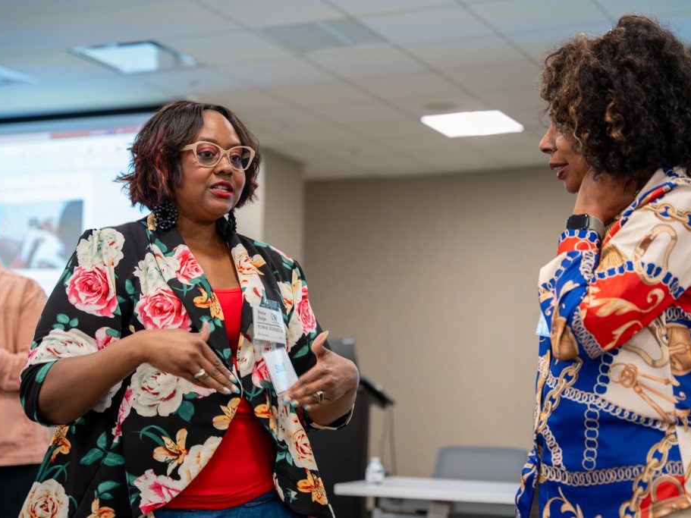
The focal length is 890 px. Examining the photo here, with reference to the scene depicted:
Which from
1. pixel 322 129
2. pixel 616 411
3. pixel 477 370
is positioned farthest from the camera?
pixel 477 370

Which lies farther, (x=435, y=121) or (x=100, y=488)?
(x=435, y=121)

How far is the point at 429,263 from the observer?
8.97 meters

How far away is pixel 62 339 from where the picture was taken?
1505 millimetres

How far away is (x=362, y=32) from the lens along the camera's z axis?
512cm

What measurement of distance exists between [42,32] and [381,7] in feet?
6.72

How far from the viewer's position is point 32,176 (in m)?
6.42

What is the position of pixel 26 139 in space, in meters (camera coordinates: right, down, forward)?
(-2.35, -0.88, 6.60)

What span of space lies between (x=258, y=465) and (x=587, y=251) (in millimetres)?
685

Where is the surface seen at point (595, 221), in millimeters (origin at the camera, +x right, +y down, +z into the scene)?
(400, -60, 1419)

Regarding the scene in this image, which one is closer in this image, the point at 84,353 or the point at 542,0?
the point at 84,353

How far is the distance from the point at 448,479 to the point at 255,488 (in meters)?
3.13

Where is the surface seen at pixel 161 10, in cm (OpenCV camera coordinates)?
(-100, -136, 487)

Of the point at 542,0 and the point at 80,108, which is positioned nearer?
the point at 542,0

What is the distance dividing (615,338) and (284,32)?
165 inches

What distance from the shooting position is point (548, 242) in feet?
27.5

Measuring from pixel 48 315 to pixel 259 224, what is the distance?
6.13 meters

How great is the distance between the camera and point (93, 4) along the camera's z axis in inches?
189

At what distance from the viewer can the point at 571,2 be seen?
15.2ft

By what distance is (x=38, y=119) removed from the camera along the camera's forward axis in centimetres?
689

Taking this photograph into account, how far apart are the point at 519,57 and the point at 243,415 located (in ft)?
14.3

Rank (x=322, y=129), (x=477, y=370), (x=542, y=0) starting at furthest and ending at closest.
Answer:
(x=477, y=370), (x=322, y=129), (x=542, y=0)

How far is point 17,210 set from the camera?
20.9 feet
